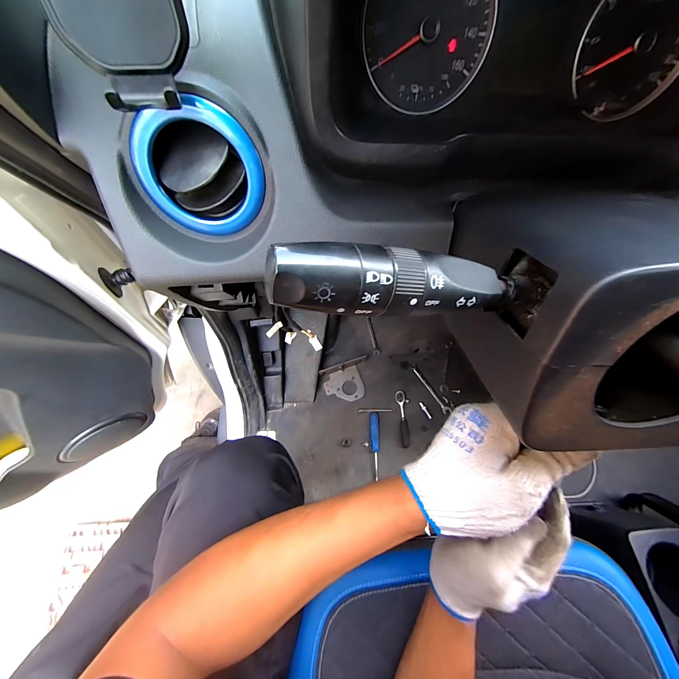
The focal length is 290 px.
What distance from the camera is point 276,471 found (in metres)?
0.351

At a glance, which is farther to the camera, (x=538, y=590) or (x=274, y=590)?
(x=538, y=590)

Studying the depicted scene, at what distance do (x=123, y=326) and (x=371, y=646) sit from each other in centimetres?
55.3

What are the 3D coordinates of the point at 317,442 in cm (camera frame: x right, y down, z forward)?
(-5.8, 27.4, 76.3)

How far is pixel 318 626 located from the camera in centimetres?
34.8

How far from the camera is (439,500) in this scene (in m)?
0.226

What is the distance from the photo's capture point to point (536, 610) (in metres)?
0.372

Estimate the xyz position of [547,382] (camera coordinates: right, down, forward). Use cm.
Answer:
(9.9, 2.0, 13.6)

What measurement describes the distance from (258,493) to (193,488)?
0.254 ft

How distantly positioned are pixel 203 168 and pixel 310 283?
0.480ft

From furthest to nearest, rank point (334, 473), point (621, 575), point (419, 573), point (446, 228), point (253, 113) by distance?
1. point (334, 473)
2. point (621, 575)
3. point (419, 573)
4. point (446, 228)
5. point (253, 113)

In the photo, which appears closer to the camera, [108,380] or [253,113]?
[253,113]

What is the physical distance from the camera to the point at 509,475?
210 millimetres

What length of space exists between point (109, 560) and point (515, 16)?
2.932ft

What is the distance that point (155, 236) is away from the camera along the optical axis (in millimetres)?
202

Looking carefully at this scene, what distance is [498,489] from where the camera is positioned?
208mm

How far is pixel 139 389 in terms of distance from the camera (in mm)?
572

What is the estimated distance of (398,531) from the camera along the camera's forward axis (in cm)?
23.8

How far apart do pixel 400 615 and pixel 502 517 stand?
0.872 ft

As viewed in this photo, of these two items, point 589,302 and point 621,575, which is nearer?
point 589,302

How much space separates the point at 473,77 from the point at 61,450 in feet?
2.635

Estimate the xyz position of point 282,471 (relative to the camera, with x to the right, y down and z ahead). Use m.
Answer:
(-0.072, 0.165, 0.360)

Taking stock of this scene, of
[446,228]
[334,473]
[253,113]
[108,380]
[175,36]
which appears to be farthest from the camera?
[334,473]
